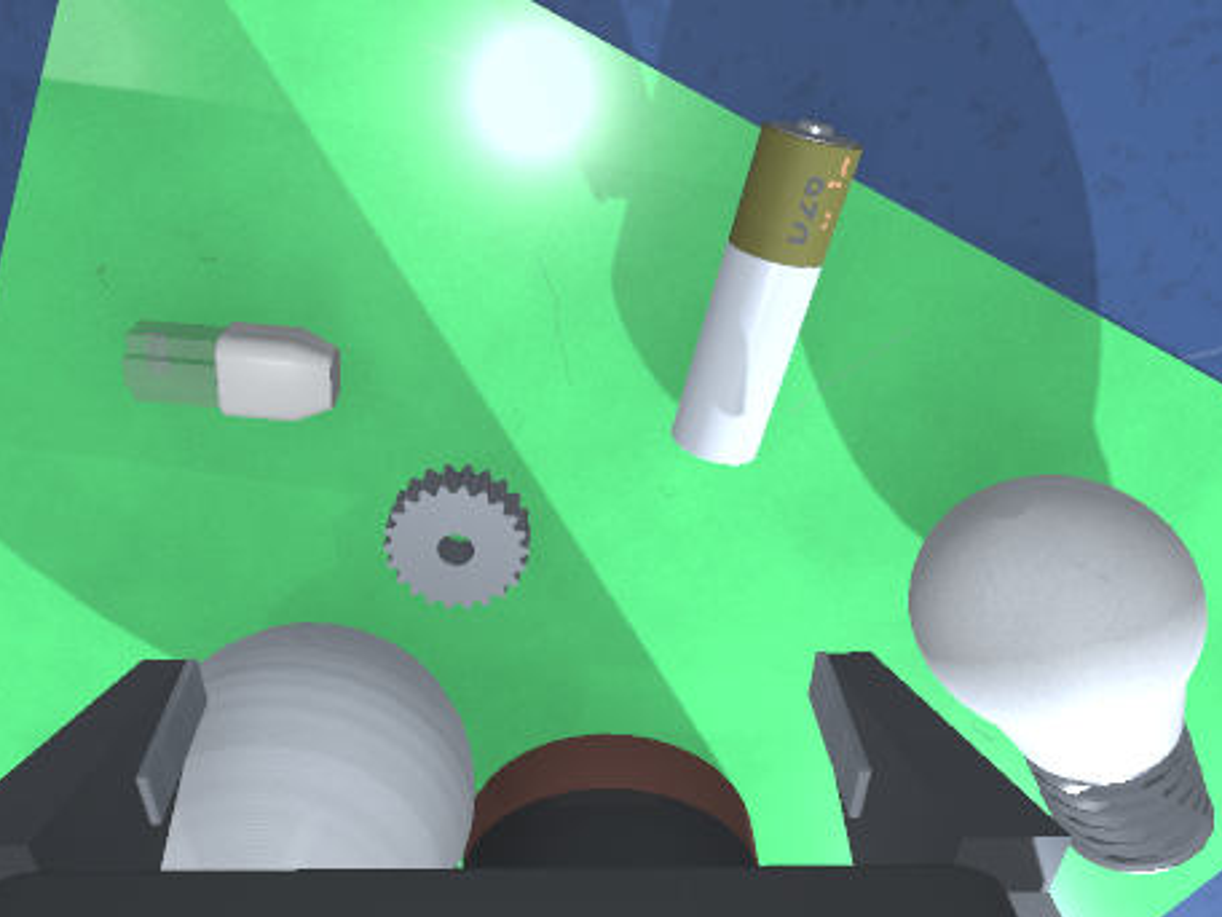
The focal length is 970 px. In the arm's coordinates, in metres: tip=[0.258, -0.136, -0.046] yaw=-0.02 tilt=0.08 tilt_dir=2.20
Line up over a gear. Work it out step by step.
Gear: at (454, 559)
Where the gripper would land: (519, 550)
Offset right in the picture ≈ -0.011 m
Offset up in the picture ≈ 0.002 m
Picture right, in the arm's axes = (cos(yaw), sin(yaw)) = (cos(-0.02), sin(-0.02)) = (1.000, -0.020)
Picture up, in the arm's axes = (-sin(yaw), cos(yaw)) = (0.020, 1.000)
Move = offset right × picture right + offset up × picture up = -0.011 × (1.000, -0.020) + 0.002 × (0.020, 1.000) = (-0.011, 0.002) m
Goal = tip + move = (0.258, -0.136) + (-0.011, 0.002) = (0.247, -0.134) m
Length of the move = √((-0.011)² + 0.002²) = 0.011 m
Already lined up (within 0.02 m)? 0.011 < 0.02, so yes
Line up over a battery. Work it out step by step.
Battery: at (765, 288)
Where the gripper would land: (519, 550)
Offset right in the picture ≈ 0.037 m
Offset up in the picture ≈ 0.055 m
Picture right, in the arm's axes = (cos(yaw), sin(yaw)) = (cos(-0.02), sin(-0.02)) = (1.000, -0.020)
Picture up, in the arm's axes = (-sin(yaw), cos(yaw)) = (0.020, 1.000)
Move = offset right × picture right + offset up × picture up = 0.037 × (1.000, -0.020) + 0.055 × (0.020, 1.000) = (0.038, 0.054) m
Goal = tip + move = (0.258, -0.136) + (0.038, 0.054) = (0.296, -0.082) m
Length of the move = √(0.038² + 0.054²) = 0.066 m
Already lined up (within 0.02 m)? 0.066 ≥ 0.02, so no
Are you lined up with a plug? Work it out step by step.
Plug: at (234, 368)
Where the gripper would land: (519, 550)
Offset right in the picture ≈ -0.044 m
Offset up in the picture ≈ 0.040 m
Picture right, in the arm's axes = (cos(yaw), sin(yaw)) = (cos(-0.02), sin(-0.02)) = (1.000, -0.020)
Picture up, in the arm's axes = (-sin(yaw), cos(yaw)) = (0.020, 1.000)
Move = offset right × picture right + offset up × picture up = -0.044 × (1.000, -0.020) + 0.040 × (0.020, 1.000) = (-0.043, 0.041) m
Goal = tip + move = (0.258, -0.136) + (-0.043, 0.041) = (0.215, -0.095) m
Length of the move = √((-0.043)² + 0.041²) = 0.059 m
Lined up (within 0.02 m)? 0.059 ≥ 0.02, so no
